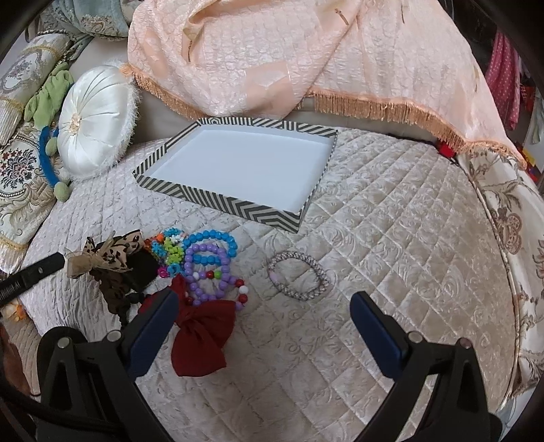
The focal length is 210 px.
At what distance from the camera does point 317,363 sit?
15.2cm

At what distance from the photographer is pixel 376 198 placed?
10.50 inches

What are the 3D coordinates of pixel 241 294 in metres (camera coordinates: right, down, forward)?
(-0.021, 0.061, 0.199)

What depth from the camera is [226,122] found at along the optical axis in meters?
0.421

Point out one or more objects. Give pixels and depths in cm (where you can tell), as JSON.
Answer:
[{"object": "round cushion", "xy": [92, 129]}, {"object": "peach throw", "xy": [272, 51]}, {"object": "red bow", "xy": [201, 340], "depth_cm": 16.0}, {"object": "bead bracelets", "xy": [207, 258]}, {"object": "tray", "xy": [218, 201], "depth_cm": 26.3}, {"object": "bed cover", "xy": [374, 238], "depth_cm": 22.8}]

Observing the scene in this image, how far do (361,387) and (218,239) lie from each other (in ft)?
0.749

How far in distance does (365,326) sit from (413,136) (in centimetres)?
51.9

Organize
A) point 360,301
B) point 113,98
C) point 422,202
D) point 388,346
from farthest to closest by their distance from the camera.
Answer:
point 113,98 → point 422,202 → point 360,301 → point 388,346

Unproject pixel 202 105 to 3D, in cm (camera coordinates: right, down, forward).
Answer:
(-13.6, -28.7, 39.2)

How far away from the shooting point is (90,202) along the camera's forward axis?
37.3cm

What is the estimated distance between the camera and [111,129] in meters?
0.384

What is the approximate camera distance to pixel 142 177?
31.8 cm

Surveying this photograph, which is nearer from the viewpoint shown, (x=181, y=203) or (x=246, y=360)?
(x=246, y=360)

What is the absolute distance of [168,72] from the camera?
36.6 centimetres

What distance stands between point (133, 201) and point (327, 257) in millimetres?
349

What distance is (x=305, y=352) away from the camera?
6.34 inches

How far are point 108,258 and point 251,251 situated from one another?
0.166 metres

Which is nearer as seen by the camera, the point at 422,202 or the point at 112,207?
the point at 422,202
